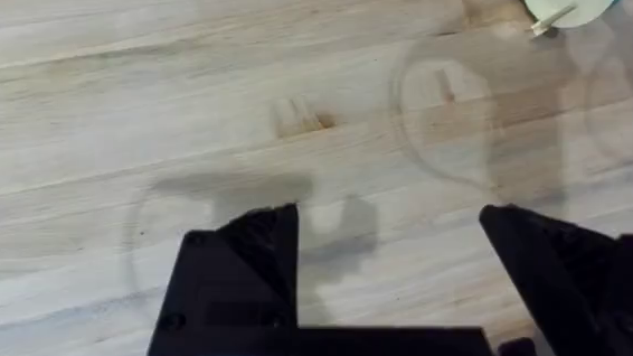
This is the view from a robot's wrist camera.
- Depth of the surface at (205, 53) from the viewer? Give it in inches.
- roughly 19.0 inches
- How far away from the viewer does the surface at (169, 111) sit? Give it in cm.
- roughly 46.9 centimeters
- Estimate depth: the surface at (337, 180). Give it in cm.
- roughly 50.3 centimeters
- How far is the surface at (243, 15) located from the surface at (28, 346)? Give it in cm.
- roughly 44.6 centimeters
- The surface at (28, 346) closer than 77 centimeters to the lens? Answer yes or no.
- yes
